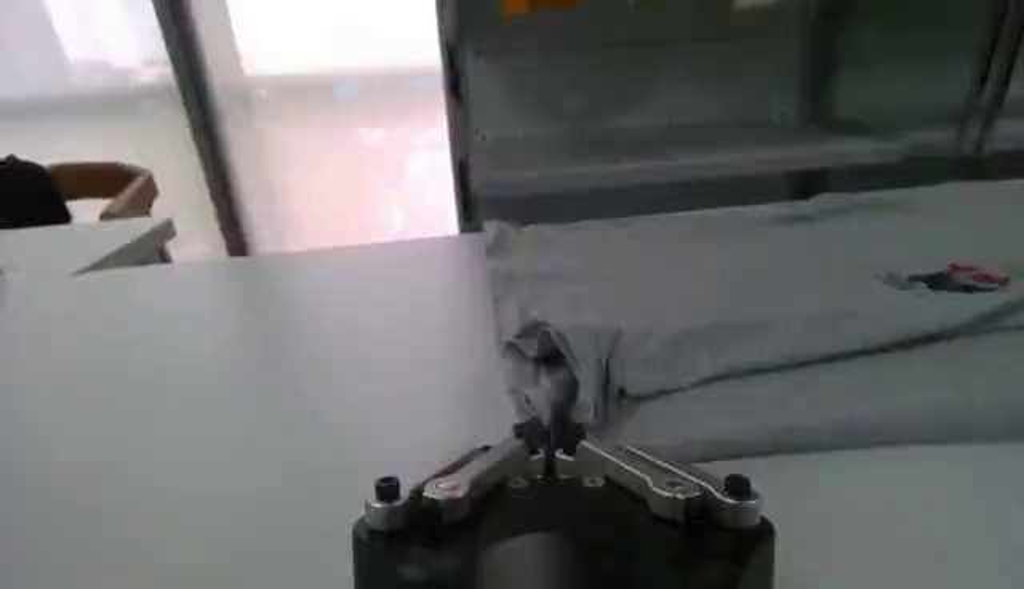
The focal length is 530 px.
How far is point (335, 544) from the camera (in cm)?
18.1
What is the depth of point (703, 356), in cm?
27.3
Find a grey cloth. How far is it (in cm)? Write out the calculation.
Location: (652, 306)
Edge pixels: (499, 329), (931, 291)
Size in the image = √((931 - 499)² + (329 - 291)²) = 434 px
Actual size ≈ 26.1 cm
Distance from the camera = focal length × actual size / size in the image = 530 × 26.1 / 434 = 31.9 cm
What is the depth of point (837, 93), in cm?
128.4
